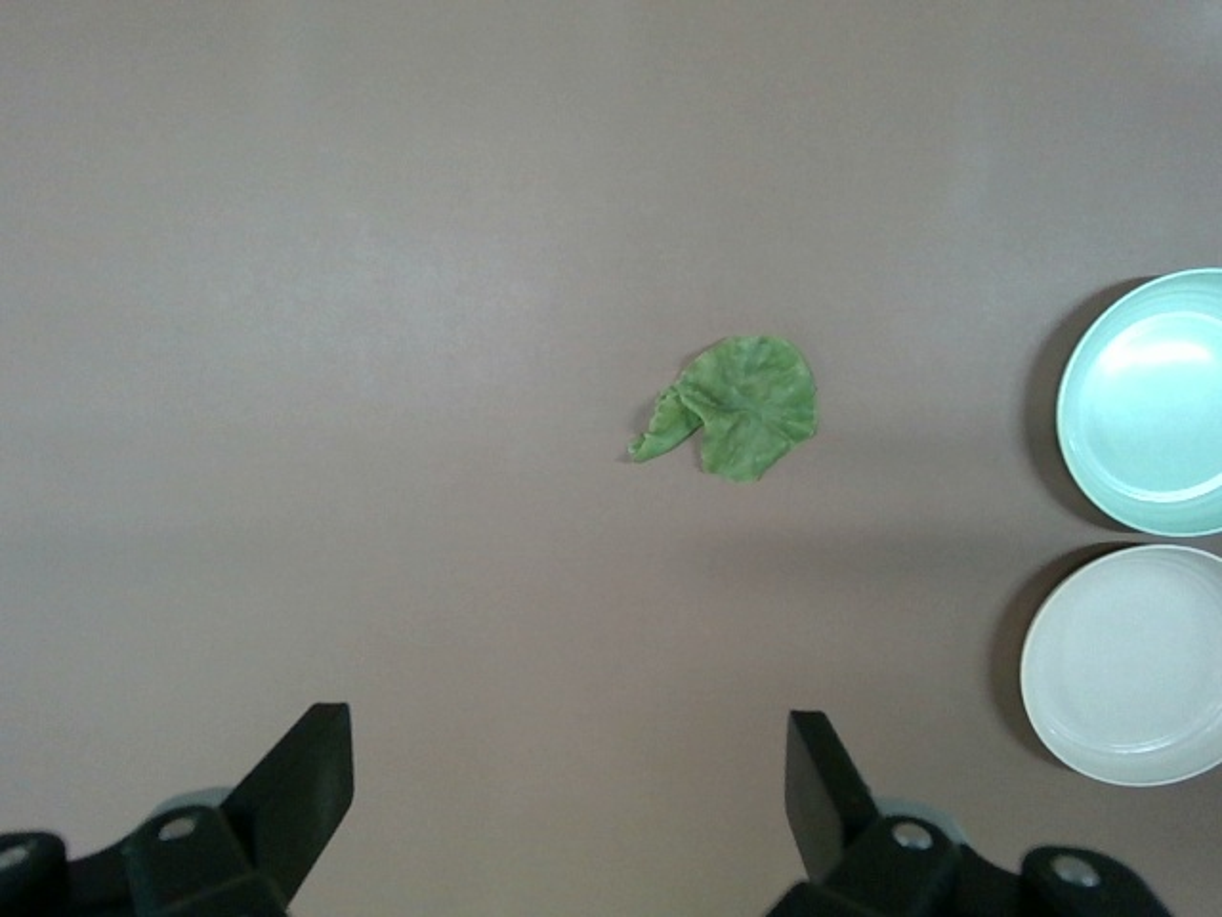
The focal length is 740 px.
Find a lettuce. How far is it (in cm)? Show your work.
Location: (741, 407)
Edge pixels: (685, 367), (767, 468)
Size in pixels = sqrt((767 - 685)**2 + (468 - 367)**2) = 130 px
Actual size ~ 10.2 cm
Depth = focal length * actual size / size in pixels = 740 * 10.2 / 130 = 58.1 cm
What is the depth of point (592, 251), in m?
0.57
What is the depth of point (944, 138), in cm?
54.7
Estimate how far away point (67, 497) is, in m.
0.61
